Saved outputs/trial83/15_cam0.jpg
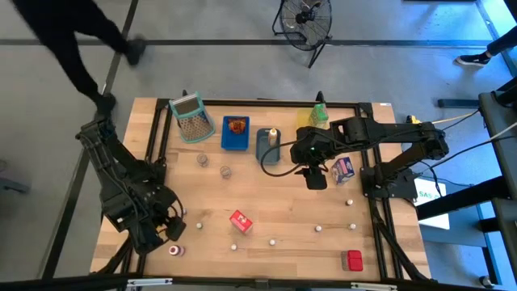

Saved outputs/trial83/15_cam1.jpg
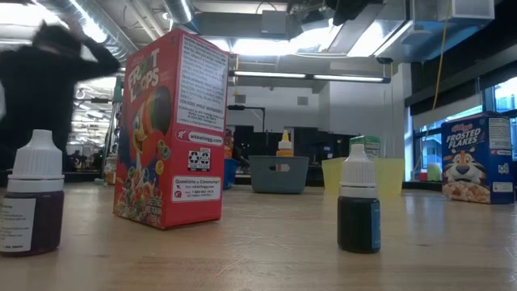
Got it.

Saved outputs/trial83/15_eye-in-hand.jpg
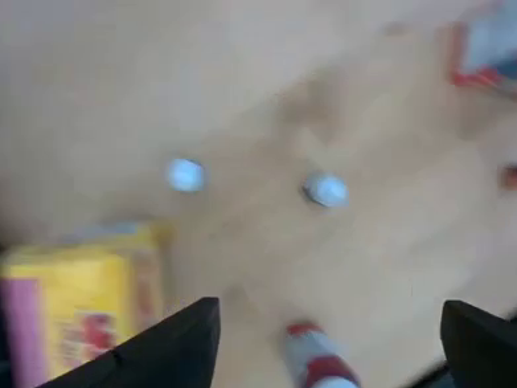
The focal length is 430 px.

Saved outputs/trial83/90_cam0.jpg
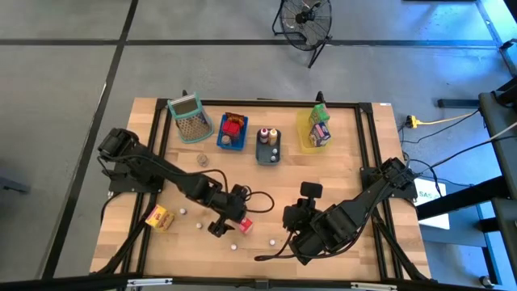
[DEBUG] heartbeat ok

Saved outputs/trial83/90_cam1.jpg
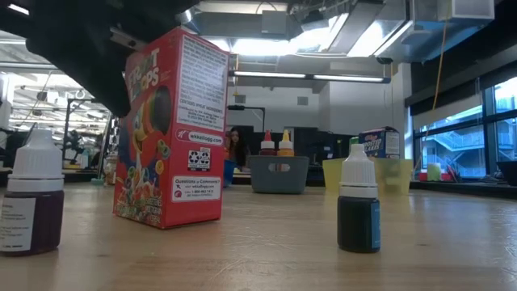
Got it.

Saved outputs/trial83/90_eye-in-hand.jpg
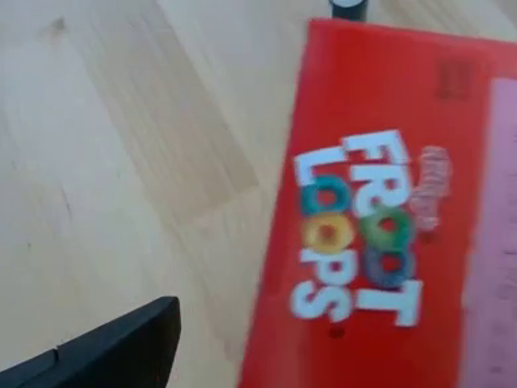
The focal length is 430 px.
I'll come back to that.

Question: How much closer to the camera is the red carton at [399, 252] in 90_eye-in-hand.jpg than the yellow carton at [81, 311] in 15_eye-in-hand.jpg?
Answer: 10.3 centimeters.

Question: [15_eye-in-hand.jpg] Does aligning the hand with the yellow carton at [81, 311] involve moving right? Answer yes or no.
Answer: No.

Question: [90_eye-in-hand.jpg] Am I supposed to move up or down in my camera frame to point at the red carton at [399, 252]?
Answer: Up.

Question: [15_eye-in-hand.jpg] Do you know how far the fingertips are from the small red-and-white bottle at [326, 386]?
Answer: Approximately 11.9 centimeters.

